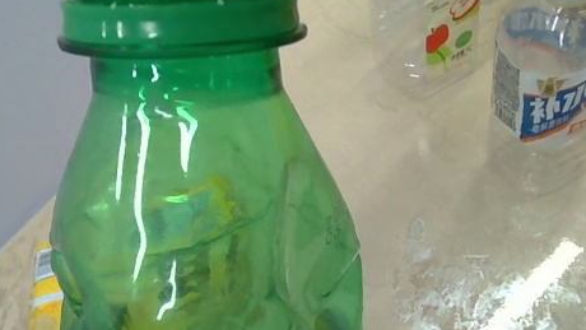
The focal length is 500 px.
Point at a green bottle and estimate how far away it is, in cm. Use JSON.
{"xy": [207, 263], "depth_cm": 6.9}
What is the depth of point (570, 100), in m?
0.30
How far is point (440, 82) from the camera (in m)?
0.47
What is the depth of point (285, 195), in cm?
7.4
